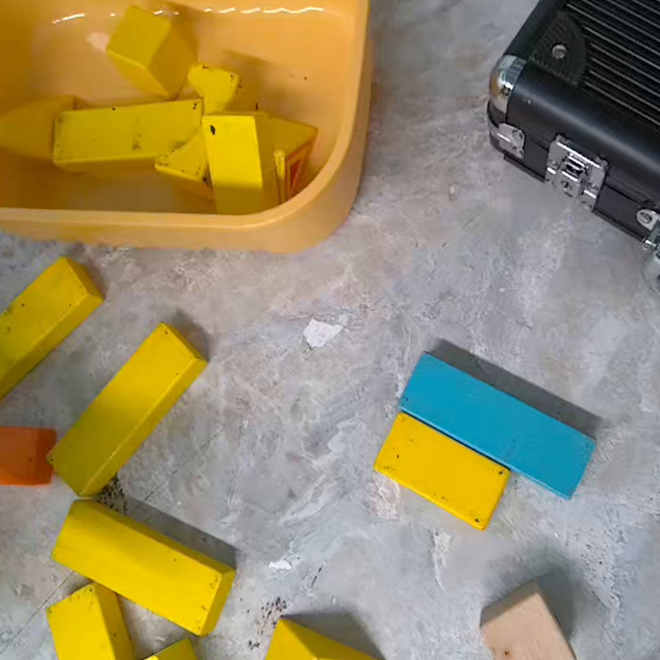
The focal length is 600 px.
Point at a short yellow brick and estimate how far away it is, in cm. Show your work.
Location: (176, 582)
Edge pixels: (62, 527), (223, 606)
Span in the image = √((223 - 62)² + (606 - 527)²) = 179 px
Real span ≈ 9.2 cm
Depth = focal length · real span / span in the image = 600 · 9.2 / 179 = 30.8 cm
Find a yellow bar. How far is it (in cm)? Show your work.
Location: (431, 463)
Edge pixels: (385, 441), (497, 501)
Span in the image = √((497 - 385)² + (501 - 441)²) = 127 px
Real span ≈ 5.8 cm
Depth = focal length · real span / span in the image = 600 · 5.8 / 127 = 27.4 cm
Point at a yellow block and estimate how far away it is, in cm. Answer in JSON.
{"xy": [63, 296], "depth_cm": 32.8}
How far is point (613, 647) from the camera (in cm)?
27.4
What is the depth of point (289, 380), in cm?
31.6
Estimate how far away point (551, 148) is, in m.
0.265
